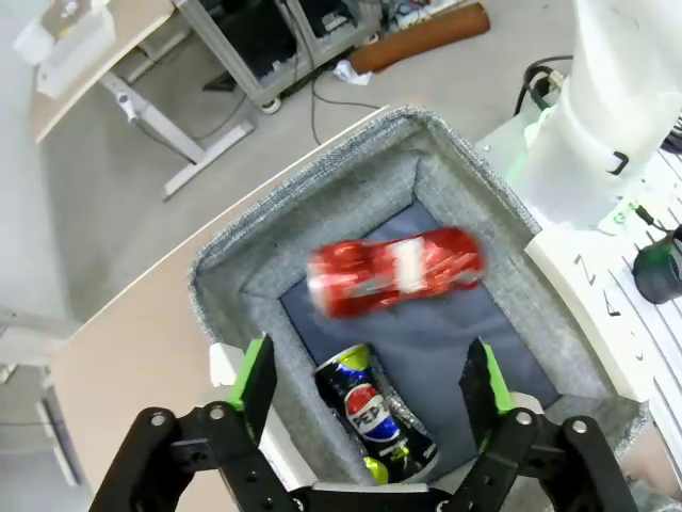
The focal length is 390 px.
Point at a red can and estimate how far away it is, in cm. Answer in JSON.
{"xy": [398, 272], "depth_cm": 27.4}
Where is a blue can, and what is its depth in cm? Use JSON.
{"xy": [372, 411], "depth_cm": 26.5}
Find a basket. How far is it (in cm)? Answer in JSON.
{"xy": [320, 203], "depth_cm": 30.8}
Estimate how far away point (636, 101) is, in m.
0.221
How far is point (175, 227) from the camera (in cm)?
145.5
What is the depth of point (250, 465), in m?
0.080
